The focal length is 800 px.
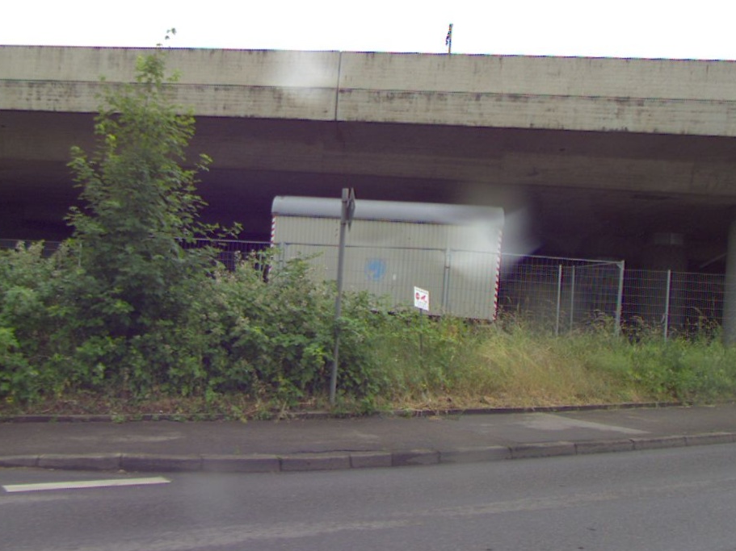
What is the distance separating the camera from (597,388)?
13664mm

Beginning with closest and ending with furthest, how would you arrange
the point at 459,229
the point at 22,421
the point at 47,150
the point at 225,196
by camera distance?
the point at 22,421, the point at 459,229, the point at 47,150, the point at 225,196

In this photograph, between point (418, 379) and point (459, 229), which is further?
point (459, 229)

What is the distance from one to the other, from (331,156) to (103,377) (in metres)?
14.9

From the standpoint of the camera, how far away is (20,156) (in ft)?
79.6

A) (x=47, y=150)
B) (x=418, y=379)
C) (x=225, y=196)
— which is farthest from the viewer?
(x=225, y=196)

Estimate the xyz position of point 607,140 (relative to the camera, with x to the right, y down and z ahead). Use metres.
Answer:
(6.23, -3.44, 22.92)

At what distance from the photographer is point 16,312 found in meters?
9.56

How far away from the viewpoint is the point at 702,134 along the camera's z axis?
22144mm

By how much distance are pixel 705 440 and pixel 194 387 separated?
21.4 ft

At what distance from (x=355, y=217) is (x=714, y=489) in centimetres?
1128

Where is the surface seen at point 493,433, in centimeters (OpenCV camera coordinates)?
(140, 176, 947)

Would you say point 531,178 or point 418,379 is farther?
point 531,178

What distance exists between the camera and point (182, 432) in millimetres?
8222

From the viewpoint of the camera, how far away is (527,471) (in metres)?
8.21

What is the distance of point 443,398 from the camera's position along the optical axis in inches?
452

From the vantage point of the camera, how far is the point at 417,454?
28.2 ft

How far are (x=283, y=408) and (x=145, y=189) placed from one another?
329 centimetres

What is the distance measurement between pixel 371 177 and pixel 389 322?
13.2 meters

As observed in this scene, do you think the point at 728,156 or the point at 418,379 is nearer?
the point at 418,379

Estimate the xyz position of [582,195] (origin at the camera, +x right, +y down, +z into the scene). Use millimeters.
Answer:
(6439, -2342, 26237)

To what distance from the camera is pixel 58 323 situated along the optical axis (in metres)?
9.67

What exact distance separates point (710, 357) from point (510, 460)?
9.01 meters
